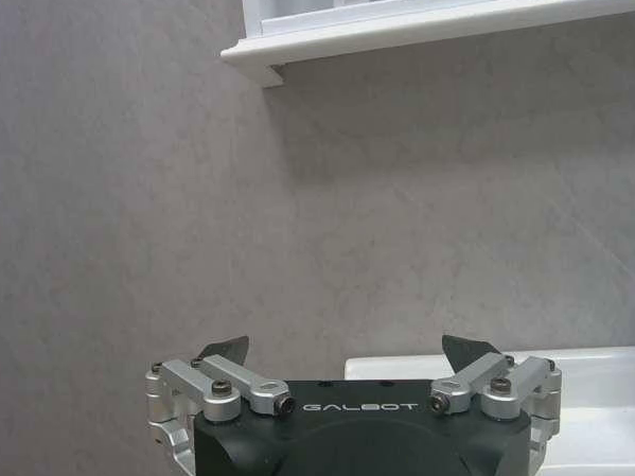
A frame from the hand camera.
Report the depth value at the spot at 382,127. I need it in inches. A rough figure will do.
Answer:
19 in.
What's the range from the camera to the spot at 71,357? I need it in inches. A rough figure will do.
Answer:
24 in.
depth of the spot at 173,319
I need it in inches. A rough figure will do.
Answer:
22 in.
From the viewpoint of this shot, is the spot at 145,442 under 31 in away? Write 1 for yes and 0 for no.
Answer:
1
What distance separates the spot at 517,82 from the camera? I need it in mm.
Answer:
451 mm.
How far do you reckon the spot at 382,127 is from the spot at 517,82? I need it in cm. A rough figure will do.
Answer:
15 cm.
